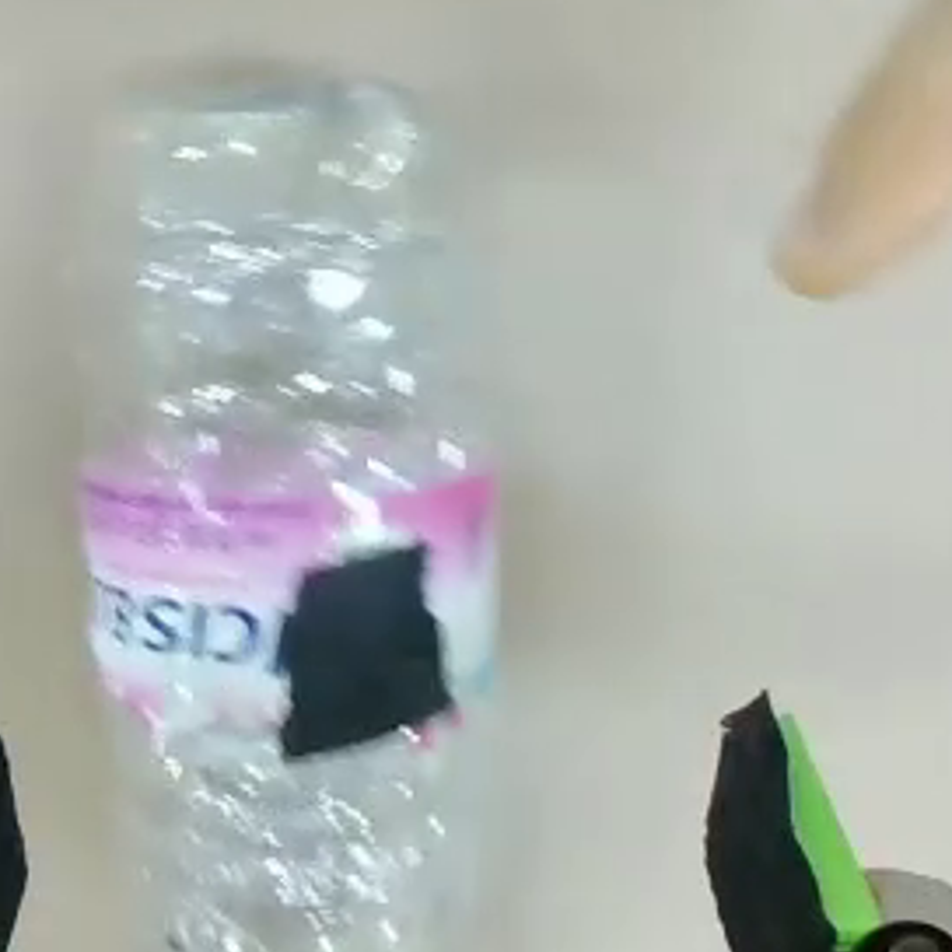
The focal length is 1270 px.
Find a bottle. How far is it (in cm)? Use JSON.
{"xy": [288, 488], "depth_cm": 15.4}
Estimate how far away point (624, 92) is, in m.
0.20
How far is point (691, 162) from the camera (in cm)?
20.0
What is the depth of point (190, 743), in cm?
16.3
